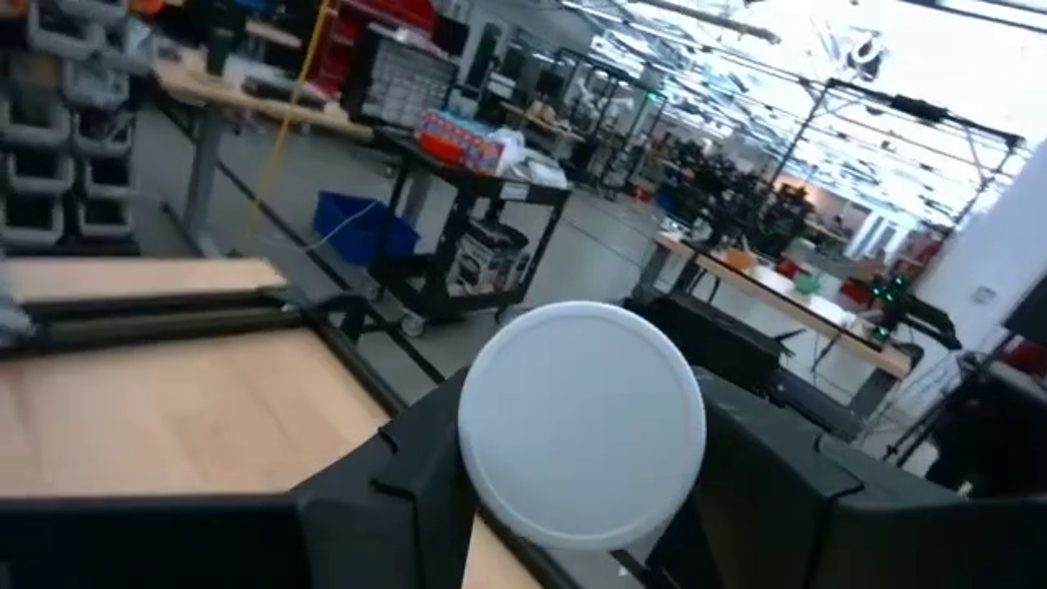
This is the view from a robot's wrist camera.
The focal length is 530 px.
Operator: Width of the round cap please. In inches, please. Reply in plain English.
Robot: 1.5 inches, roughly.
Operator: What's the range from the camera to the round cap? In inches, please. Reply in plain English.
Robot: It's roughly 3.2 inches from the lens.
